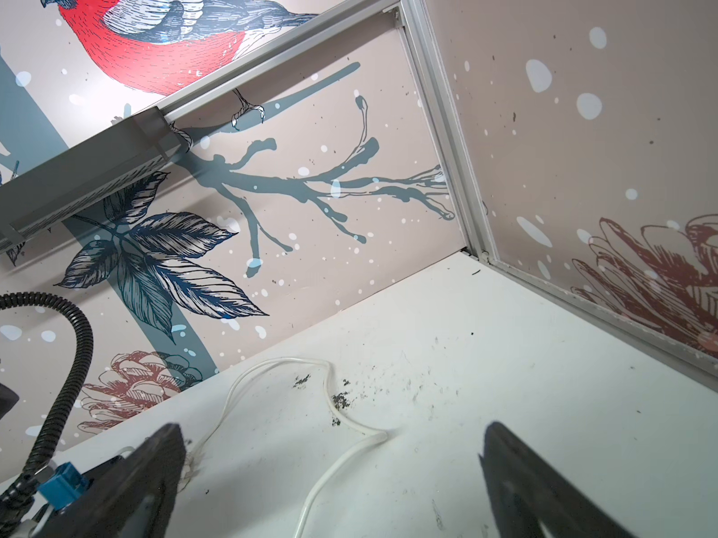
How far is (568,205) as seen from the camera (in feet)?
1.215

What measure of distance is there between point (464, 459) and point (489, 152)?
15.21 inches

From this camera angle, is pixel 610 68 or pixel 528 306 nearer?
pixel 610 68

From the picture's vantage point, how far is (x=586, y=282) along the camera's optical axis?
16.13 inches

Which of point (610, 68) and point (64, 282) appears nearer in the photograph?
point (610, 68)

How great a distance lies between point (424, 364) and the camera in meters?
0.377

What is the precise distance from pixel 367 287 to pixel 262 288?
0.683 feet

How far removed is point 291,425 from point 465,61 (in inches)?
19.89

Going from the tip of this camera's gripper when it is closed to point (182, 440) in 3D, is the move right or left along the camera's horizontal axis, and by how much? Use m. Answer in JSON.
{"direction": "left", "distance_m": 0.046}

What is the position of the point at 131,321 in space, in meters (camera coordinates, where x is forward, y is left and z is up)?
(0.544, 0.438, -0.094)

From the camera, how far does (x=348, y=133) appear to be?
1.730 feet

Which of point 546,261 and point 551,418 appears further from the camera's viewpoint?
point 546,261

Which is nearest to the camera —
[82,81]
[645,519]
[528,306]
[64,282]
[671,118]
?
[645,519]

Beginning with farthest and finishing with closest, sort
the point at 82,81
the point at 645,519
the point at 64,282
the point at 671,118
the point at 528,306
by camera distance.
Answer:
the point at 64,282, the point at 82,81, the point at 528,306, the point at 671,118, the point at 645,519

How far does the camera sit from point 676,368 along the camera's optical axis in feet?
0.874

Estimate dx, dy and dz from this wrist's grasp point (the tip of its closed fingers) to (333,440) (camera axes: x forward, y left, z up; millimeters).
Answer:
(238, 20, -127)

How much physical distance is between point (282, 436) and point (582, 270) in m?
0.419

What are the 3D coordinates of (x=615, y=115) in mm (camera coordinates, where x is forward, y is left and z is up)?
(269, -211, 120)

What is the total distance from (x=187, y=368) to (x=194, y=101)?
0.464 m

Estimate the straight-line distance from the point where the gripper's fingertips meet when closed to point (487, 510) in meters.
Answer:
0.205

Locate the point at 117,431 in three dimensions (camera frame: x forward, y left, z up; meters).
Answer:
(0.530, 0.452, -0.284)

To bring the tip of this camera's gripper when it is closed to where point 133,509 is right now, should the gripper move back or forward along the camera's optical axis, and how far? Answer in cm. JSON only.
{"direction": "back", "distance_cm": 2.6}

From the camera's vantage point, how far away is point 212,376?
59.7 cm

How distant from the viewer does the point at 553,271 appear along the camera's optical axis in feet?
1.509

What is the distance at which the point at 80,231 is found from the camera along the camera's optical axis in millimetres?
488

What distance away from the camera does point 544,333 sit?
34.7cm

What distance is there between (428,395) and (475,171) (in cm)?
36.8
